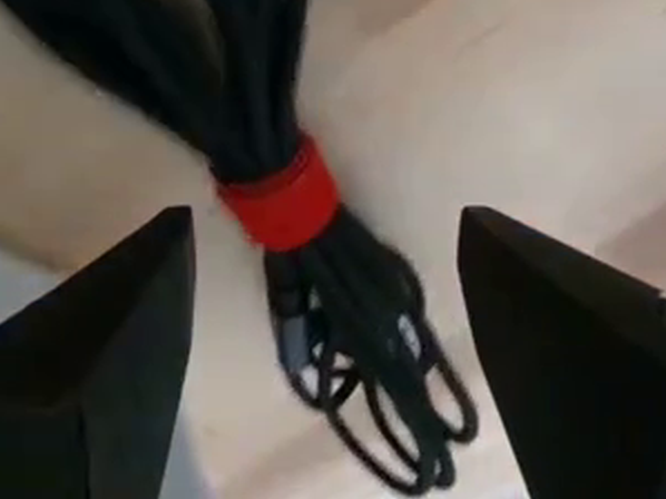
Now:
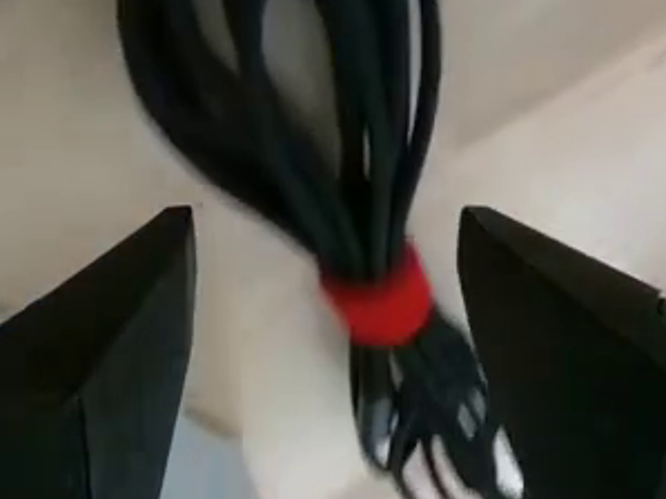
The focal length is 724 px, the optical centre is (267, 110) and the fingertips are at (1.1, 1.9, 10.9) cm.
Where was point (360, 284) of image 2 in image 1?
[253, 183]
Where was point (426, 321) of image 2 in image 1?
[325, 223]
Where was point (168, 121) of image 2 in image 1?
out of view
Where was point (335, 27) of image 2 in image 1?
out of view
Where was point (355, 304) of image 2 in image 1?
[250, 206]
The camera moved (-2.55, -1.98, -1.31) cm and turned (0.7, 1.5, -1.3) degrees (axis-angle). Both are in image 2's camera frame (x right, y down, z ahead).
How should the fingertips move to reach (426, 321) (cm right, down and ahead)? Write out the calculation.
In image 1: (325, 223)
Lens distortion: small
Without the rotation = (325, 223) rotated by (-0.7, -1.5, 1.3) degrees = (303, 233)
Parallax in x = 303 - 426 = -123 px
Pixels from centre = 303 - 267 = 36 px
Depth = (focal length * move right - pixels from centre * move ahead) / parallax = (724 * (-2.55) - 36 * (-1.31)) / (-123) = (-1846.2 - (-47.16)) / (-123) = -1799.04 / (-123) = 14.6 cm
Right of the camera = (x - centre x) * depth / focal length = (426 - 267) * 14.6 / 724 = 3.2 cm
Down from the camera = (y - centre y) * depth / focal length = (321 - 110) * 14.6 / 724 = 4.3 cm
From the fingertips = (right, down, depth) - fingertips = (3.2, 4.3, 14.6) - (1.1, 1.9, 10.9) = (2.1, 2.4, 3.7) cm
Between the fingers? no
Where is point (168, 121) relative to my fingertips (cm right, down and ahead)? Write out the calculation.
In image 1: out of view, so can't triangulate
Depth ~ 11.0 cm
Right of the camera = (x - centre x) * depth / focal length = (168 - 267) * 11.0 / 724 = -1.5 cm
Down from the camera = (y - centre y) * depth / focal length = (121 - 110) * 11.0 / 724 = 0.2 cm
From the fingertips = (right, down, depth) - fingertips = (-1.5, 0.2, 11.0) - (1.1, 1.9, 10.9) = (-2.6, -1.7, 0.1) cm
Between the fingers? maybe
